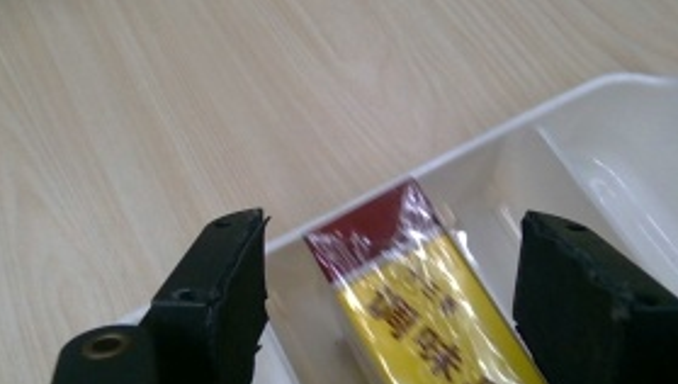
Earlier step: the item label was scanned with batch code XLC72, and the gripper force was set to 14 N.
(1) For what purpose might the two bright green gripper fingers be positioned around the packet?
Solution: The gripper fingers are black, not bright green.
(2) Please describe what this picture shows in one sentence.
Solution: The picture shows two dark gripper fingers positioned on either side of a shiny yellow and maroon packet in a white compartmented tray, which rests on a light surface with a grain pattern.
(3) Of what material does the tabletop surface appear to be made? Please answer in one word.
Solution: Wood
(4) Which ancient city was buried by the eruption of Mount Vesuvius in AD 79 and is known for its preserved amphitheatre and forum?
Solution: Pompeii
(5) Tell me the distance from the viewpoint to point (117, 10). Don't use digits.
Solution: twenty-eight centimetres
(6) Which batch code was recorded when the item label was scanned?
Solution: The recorded batch code was XLC72.
